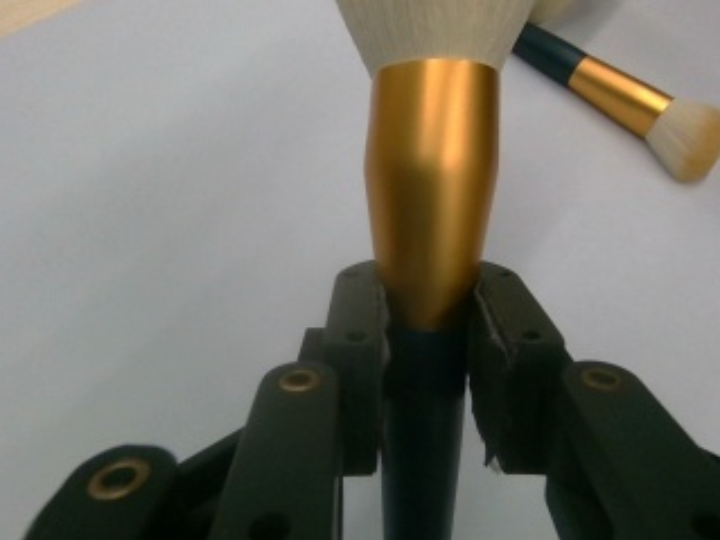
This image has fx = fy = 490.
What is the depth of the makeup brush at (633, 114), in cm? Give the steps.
Real size: about 9.1 cm
Edges: (540, 72), (718, 153)
Size in pixels = sqrt((718 - 540)^2 + (153 - 72)^2) = 196 px
Depth = focal length * real size / size in pixels = 490 * 9.1 / 196 = 22.8 cm
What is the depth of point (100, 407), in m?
0.160
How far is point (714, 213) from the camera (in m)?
0.220
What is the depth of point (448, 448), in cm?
8.5
